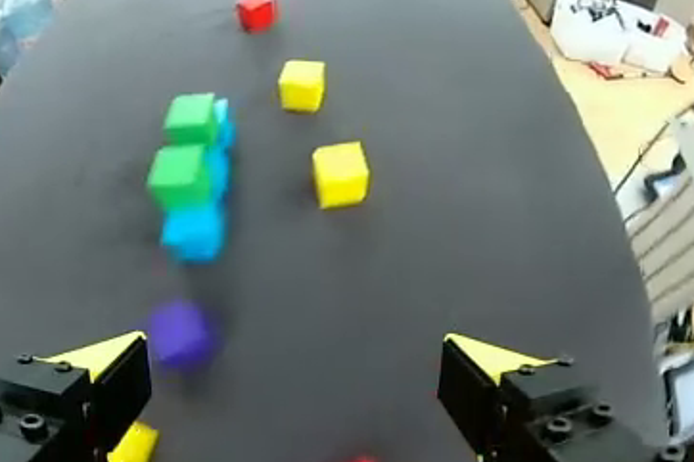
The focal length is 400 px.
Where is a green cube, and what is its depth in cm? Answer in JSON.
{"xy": [179, 179], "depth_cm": 24.0}
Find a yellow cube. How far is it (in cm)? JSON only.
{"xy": [340, 165], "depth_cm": 27.4}
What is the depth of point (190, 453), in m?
0.201
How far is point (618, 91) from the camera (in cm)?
137.5
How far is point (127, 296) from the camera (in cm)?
26.2
